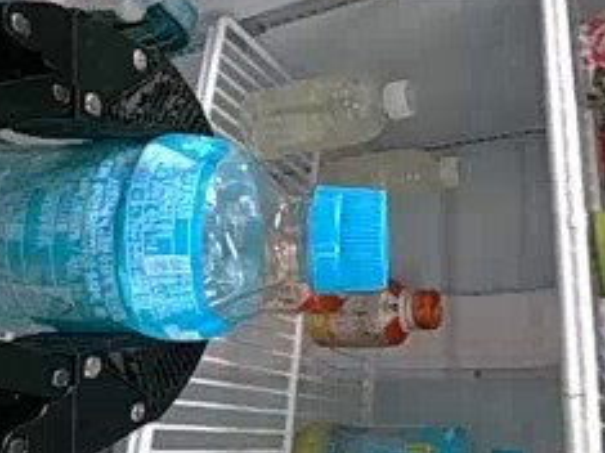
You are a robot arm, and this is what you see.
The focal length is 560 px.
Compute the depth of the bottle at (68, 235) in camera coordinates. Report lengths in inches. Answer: 5.9 inches.
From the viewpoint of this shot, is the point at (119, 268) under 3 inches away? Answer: No.
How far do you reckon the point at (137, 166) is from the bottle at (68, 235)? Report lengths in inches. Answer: 1.0 inches.
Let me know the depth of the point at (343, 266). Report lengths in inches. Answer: 6.4 inches.
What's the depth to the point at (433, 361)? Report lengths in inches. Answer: 24.8 inches.
